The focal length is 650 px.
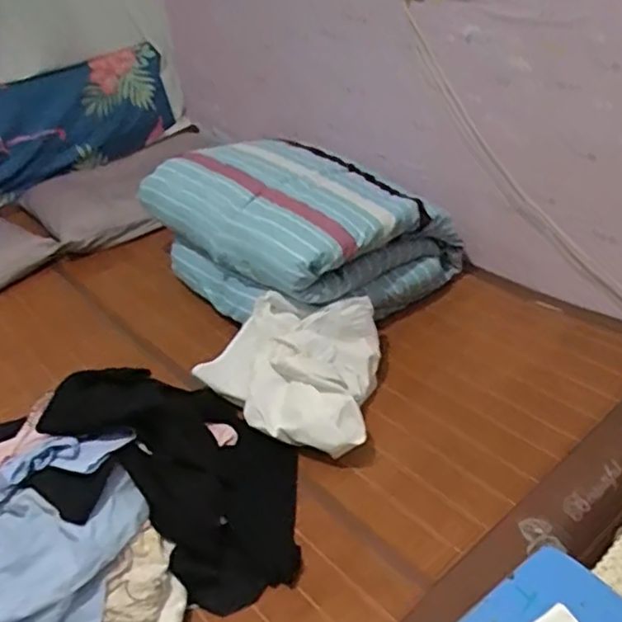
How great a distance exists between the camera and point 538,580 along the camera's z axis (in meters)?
0.585

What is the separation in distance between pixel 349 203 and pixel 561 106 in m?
0.471

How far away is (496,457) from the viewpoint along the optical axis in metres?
1.157

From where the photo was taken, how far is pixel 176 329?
5.227ft

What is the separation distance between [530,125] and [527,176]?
4.56 inches

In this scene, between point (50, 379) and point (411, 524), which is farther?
point (50, 379)

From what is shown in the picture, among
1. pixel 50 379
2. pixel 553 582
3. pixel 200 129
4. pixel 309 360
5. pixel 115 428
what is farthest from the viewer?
pixel 200 129

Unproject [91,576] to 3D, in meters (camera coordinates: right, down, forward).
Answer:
(-0.302, 0.366, 0.898)

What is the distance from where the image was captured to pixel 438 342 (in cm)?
141.6

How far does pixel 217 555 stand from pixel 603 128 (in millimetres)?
1063

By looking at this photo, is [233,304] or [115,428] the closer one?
[115,428]

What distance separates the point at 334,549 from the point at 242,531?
0.489ft

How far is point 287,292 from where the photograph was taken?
1337 mm

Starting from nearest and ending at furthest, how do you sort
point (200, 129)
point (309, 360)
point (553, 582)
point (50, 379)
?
1. point (553, 582)
2. point (309, 360)
3. point (50, 379)
4. point (200, 129)

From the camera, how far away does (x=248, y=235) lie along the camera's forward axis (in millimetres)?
1441

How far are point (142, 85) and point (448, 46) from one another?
1.202 meters

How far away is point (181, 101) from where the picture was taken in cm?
239.5

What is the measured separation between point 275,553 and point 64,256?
47.63 inches

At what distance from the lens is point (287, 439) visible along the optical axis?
1193mm

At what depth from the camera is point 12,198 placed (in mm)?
2162

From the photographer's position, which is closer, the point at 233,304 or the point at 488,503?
the point at 488,503

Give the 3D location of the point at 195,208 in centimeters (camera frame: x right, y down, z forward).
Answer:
(-27.0, -23.9, 151.4)

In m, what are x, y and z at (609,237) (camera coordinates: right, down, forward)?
(0.652, -0.161, 1.422)
